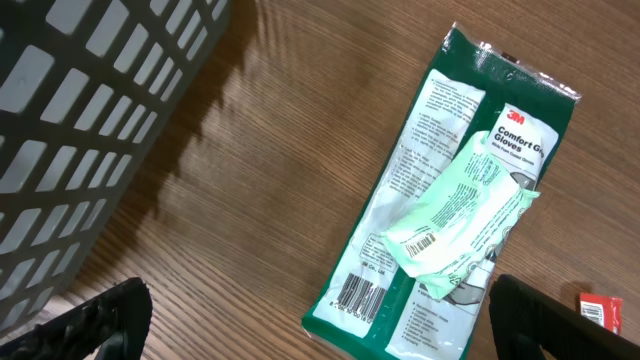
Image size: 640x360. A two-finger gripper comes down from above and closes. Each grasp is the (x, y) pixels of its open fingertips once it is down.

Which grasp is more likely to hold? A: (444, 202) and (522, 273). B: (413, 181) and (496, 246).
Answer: B

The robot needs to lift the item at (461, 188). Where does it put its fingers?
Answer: [[408, 186], [484, 260]]

